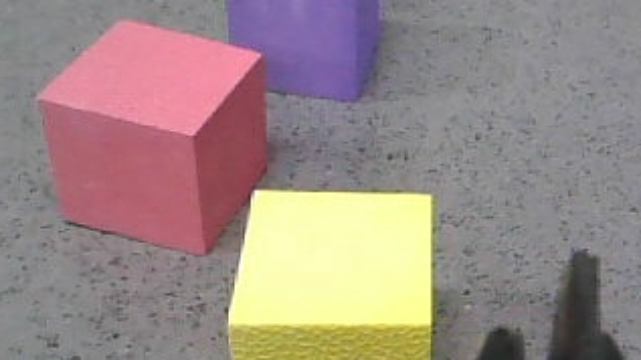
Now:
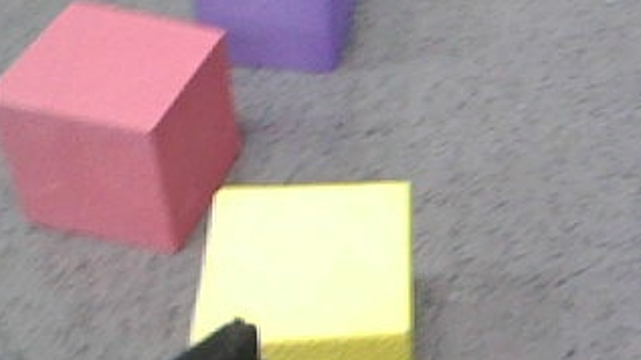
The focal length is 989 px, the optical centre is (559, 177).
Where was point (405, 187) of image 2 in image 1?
[429, 199]
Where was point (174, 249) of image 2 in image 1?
[204, 251]
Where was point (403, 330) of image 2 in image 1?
[425, 324]
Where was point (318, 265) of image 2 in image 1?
[348, 261]
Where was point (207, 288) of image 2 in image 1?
[243, 276]
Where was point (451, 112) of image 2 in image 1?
[468, 143]
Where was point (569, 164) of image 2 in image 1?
[579, 196]
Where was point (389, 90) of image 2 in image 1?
[409, 120]
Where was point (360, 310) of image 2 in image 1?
[386, 303]
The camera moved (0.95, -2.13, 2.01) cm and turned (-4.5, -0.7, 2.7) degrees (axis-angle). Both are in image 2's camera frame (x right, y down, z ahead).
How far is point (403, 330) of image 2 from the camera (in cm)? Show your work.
Same point in image 1: (425, 324)
Lens distortion: small
Without the rotation = (425, 324) rotated by (4.5, 0.7, -2.7) degrees = (444, 251)
Disparity in y = 251 - 330 = -79 px
Pixels from centre = 251 - 177 = 74 px
Depth = (focal length * move down - pixels from centre * move ahead) / disparity = (989 * (-2.13) - 74 * 2.01) / (-79) = (-2106.57 - 148.74) / (-79) = -2255.31 / (-79) = 28.5 cm
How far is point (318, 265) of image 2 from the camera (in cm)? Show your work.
Same point in image 1: (348, 261)
Lens distortion: small
Without the rotation = (348, 261) rotated by (4.5, 0.7, -2.7) degrees = (364, 193)
Disparity in y = 193 - 265 = -72 px
Pixels from centre = 193 - 177 = 16 px
Depth = (focal length * move down - pixels from centre * move ahead) / disparity = (989 * (-2.13) - 16 * 2.01) / (-72) = (-2106.57 - 32.16) / (-72) = -2138.73 / (-72) = 29.7 cm
